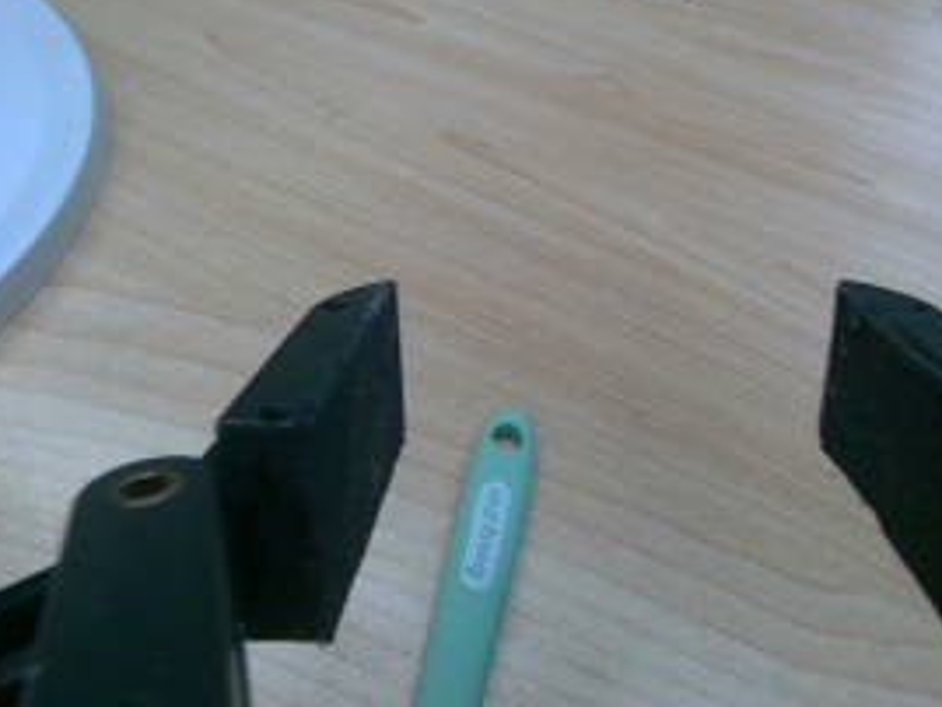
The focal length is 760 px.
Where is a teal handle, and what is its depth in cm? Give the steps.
Location: (478, 568)
Endpoints: (446, 552), (514, 567)
Size in the image = sqrt((514 - 446)^2 + (567 - 552)^2) = 70 px
True size ≈ 1.5 cm
Distance from the camera = focal length * true size / size in the image = 760 * 1.5 / 70 = 16.3 cm
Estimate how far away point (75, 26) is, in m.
0.25
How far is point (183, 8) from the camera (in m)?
0.27
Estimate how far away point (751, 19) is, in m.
0.33
